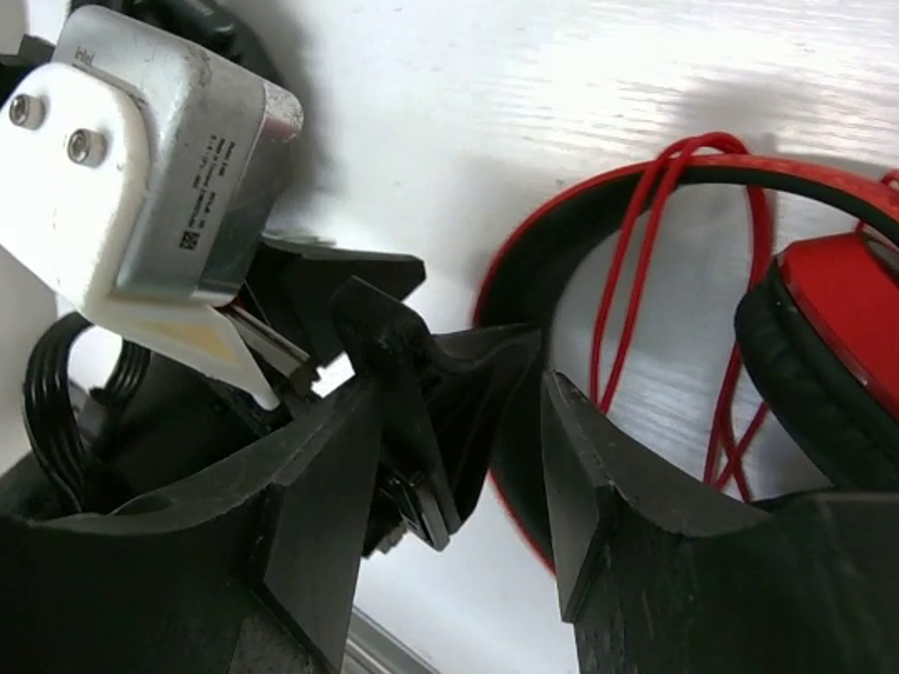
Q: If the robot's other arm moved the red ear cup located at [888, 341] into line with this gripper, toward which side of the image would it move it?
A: left
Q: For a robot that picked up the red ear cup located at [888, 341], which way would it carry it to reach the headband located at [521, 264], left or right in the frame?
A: left
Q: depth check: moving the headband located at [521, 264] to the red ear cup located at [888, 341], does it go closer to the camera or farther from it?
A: closer
